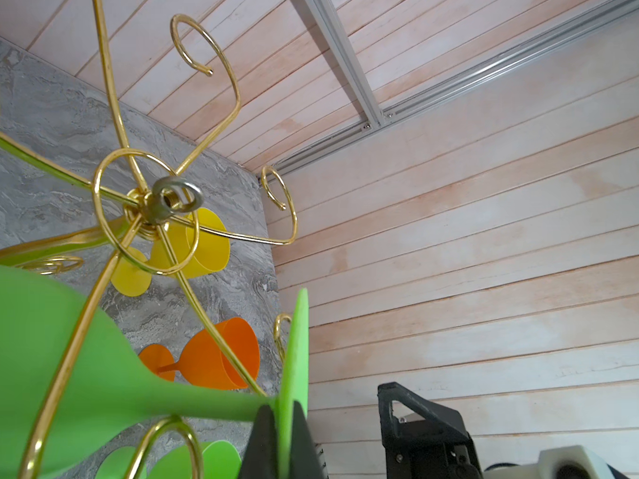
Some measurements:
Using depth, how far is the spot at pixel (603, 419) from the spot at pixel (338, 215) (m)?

Around 0.648 metres.

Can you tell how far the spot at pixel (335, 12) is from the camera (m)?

Around 0.515 metres.

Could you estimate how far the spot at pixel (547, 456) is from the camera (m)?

Around 0.225 metres.

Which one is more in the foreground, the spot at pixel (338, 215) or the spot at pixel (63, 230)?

The spot at pixel (63, 230).

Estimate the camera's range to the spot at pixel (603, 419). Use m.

Around 0.676 metres.

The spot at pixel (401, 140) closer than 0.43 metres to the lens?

No.

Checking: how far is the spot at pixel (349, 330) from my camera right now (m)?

Around 0.857 metres.

